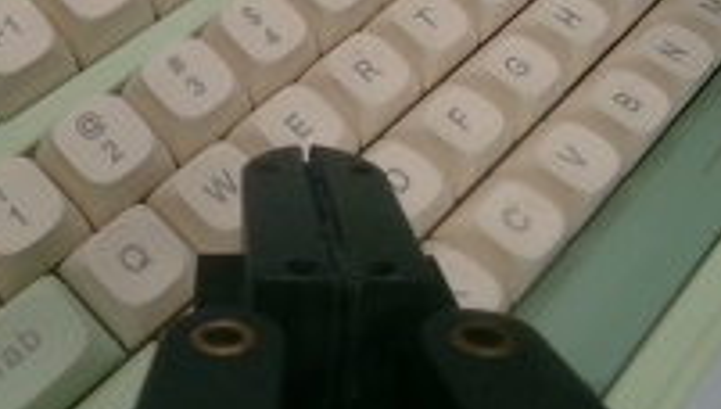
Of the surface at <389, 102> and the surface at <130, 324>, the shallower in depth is the surface at <130, 324>.
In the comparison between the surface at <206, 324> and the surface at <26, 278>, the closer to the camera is the surface at <206, 324>.
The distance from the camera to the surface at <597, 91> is 0.159 meters.
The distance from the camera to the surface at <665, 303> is 0.142 meters.
